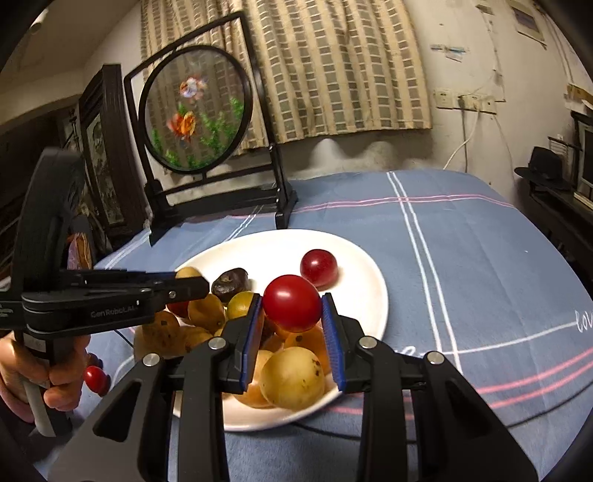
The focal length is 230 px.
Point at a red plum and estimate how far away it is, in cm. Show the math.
Pixel: (319, 267)
Opposite edges: (304, 254), (336, 281)
Span in pixels = sqrt((336 - 304)^2 + (281 - 254)^2) = 42 px
Physical span: about 4.4 cm
Distance from the camera = focal length * physical span / span in pixels = 230 * 4.4 / 42 = 24.1 cm
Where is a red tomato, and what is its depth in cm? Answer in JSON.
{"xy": [291, 302], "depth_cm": 10.9}
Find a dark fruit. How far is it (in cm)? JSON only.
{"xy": [230, 284], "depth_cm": 24.0}
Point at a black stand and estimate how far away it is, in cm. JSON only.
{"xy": [200, 111], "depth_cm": 38.9}
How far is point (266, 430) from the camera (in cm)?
11.8
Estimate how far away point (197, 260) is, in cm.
29.3
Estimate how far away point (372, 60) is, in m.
0.608
